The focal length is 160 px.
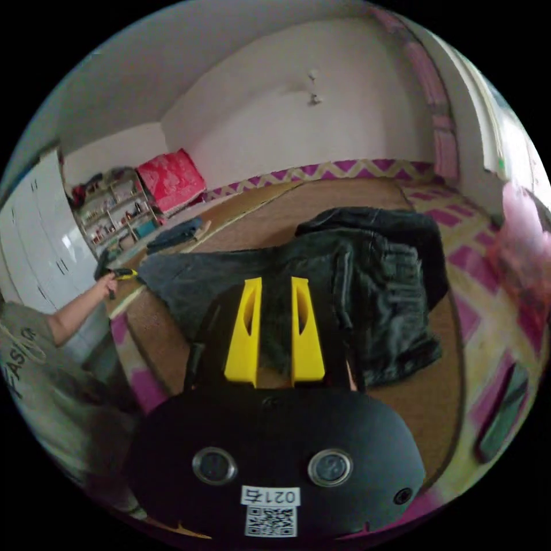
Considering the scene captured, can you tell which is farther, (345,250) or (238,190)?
(238,190)

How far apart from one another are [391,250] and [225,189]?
2.998 meters

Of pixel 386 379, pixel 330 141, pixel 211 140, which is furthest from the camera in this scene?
pixel 211 140

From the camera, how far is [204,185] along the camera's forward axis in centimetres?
280.8

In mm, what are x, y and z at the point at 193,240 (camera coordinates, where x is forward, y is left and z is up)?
(932, 507, 219)

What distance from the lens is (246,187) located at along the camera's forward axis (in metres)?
2.445

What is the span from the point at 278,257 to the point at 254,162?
2.325 metres

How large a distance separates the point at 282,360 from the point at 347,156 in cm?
214.9

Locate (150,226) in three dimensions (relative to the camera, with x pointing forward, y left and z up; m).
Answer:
(2.572, 2.434, 0.964)

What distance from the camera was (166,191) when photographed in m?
2.351

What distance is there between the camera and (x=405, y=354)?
0.624ft

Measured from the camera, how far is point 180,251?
0.872 meters

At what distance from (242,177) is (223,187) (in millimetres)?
504

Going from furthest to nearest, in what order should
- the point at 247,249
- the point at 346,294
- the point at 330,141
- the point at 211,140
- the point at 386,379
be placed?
the point at 211,140
the point at 330,141
the point at 247,249
the point at 346,294
the point at 386,379

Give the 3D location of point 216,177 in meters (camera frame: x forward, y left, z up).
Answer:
(2.607, 1.099, 1.819)

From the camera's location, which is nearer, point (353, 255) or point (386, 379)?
point (386, 379)

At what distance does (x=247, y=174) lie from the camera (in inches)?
90.93

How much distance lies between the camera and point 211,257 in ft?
2.241

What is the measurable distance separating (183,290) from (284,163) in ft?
7.127

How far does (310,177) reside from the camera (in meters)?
1.882

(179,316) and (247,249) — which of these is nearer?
(179,316)

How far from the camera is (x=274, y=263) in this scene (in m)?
0.515

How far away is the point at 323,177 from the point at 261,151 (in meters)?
0.987
